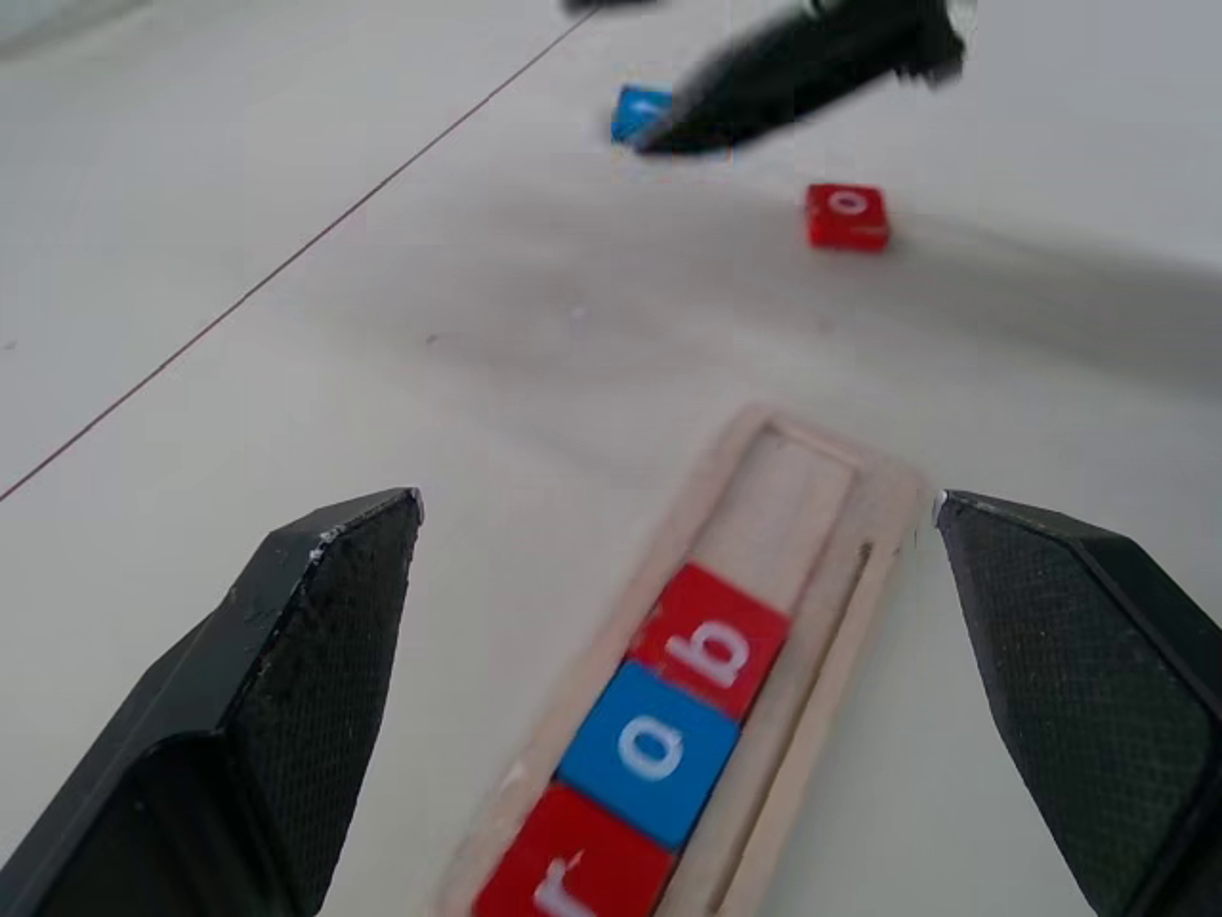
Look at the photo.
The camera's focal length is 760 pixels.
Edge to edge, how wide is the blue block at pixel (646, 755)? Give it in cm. around 3.1 cm
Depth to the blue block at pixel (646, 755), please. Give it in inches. around 6.5 in
